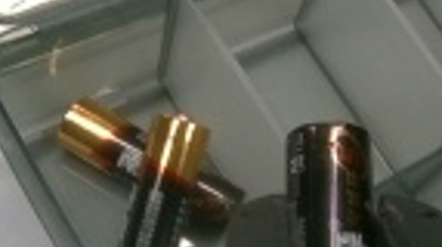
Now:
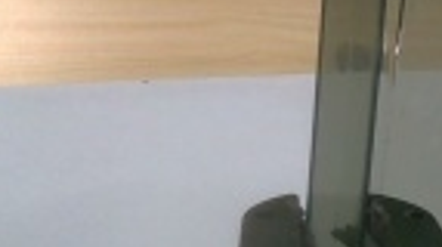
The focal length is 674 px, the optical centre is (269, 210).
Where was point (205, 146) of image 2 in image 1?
out of view
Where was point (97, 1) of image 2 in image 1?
out of view
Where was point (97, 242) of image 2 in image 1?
out of view
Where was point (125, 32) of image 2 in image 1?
out of view
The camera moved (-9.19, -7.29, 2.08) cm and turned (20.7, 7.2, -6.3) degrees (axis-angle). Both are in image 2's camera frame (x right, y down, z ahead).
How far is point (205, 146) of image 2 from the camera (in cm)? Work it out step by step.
Same point in image 1: out of view, so can't triangulate
Estimated depth: about 24.1 cm
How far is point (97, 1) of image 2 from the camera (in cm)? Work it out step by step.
Same point in image 1: out of view, so can't triangulate
Estimated depth: about 30.4 cm
